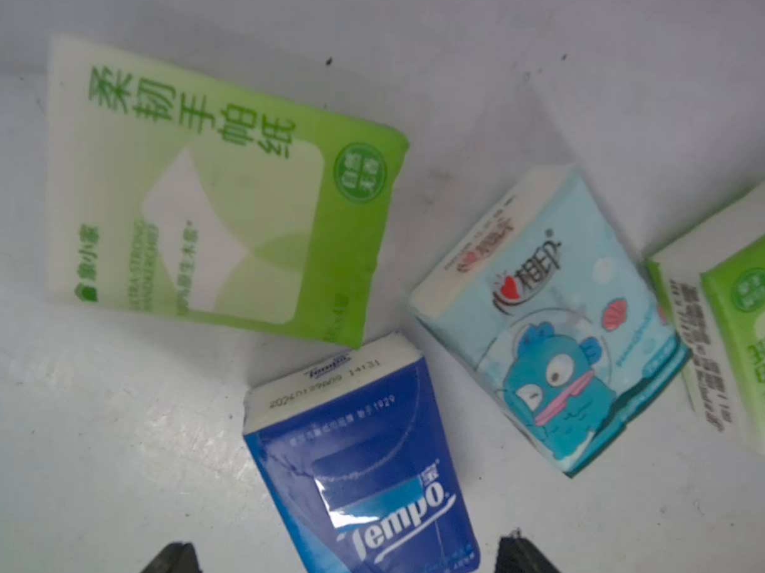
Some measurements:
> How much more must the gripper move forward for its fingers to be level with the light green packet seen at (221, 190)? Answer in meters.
0.03
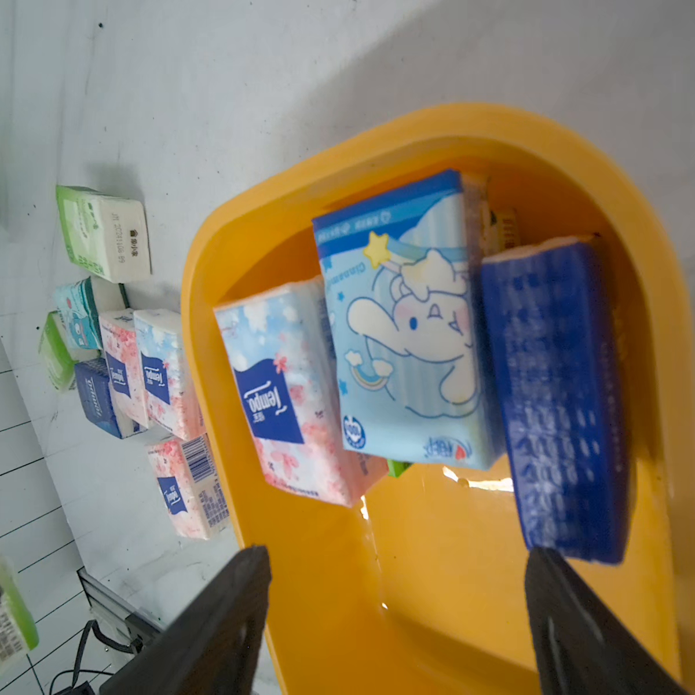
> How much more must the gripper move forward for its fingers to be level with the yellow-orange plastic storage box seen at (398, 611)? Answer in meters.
0.07
